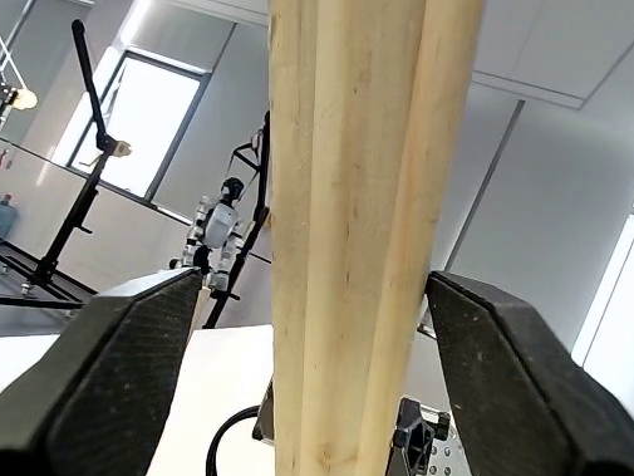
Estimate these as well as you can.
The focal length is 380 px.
Would you say the surface at [407, 323] sits under 220 mm away from the camera? True or false?
True
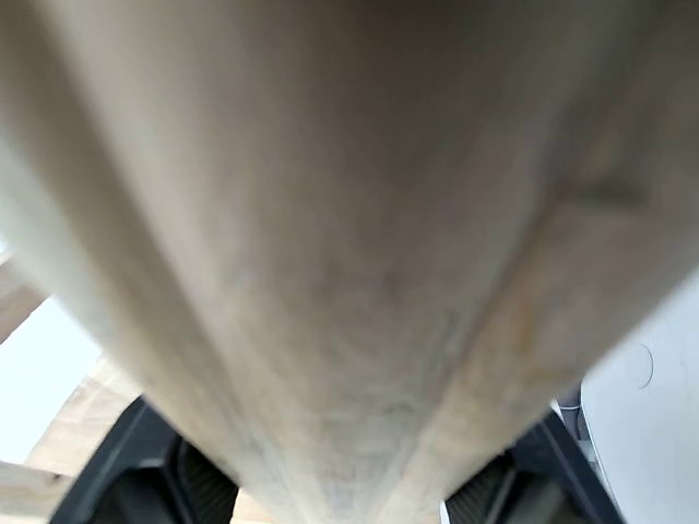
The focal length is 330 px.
Would you say the surface at [245, 429] sits under 110 mm away from the camera? True or false?
True
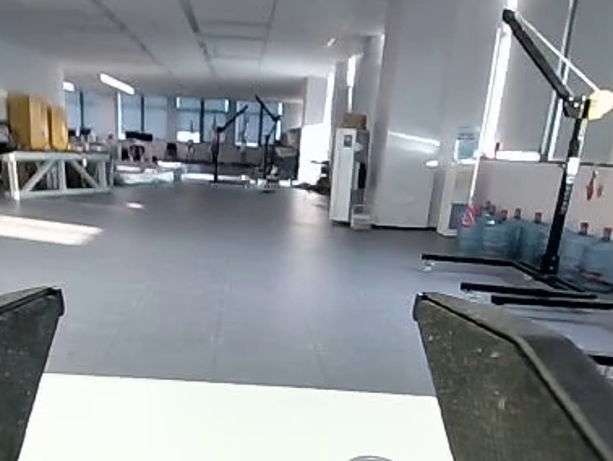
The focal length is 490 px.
Would you say the surface at [132, 387] sits under 850 mm away from the camera? True or false?
True
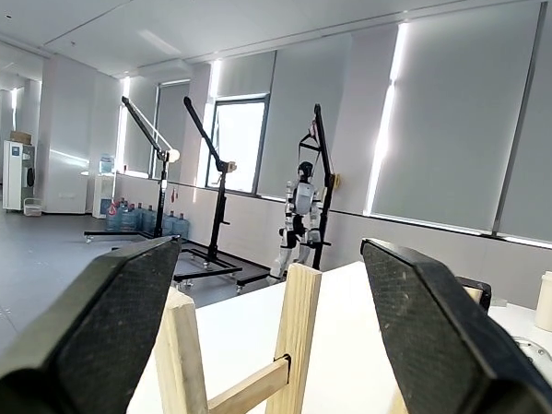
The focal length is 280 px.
Would you say the surface at [461, 305] sits under 43 mm away from the camera? True or false?
False
